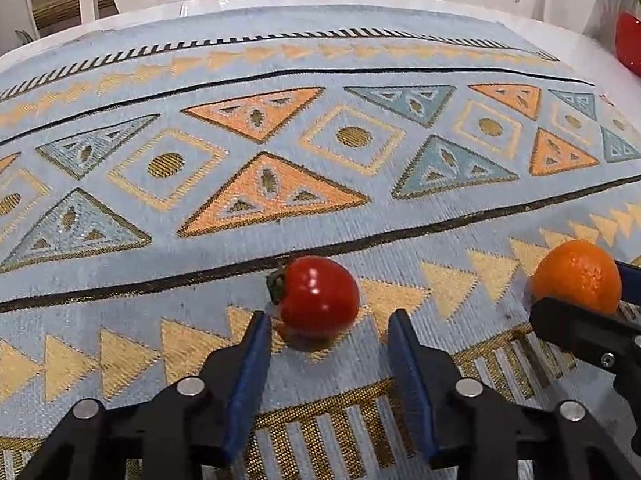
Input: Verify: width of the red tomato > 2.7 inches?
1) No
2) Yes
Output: 1
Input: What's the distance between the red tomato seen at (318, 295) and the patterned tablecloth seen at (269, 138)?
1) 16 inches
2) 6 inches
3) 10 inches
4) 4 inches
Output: 4
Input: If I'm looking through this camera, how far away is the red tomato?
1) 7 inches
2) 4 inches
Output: 2
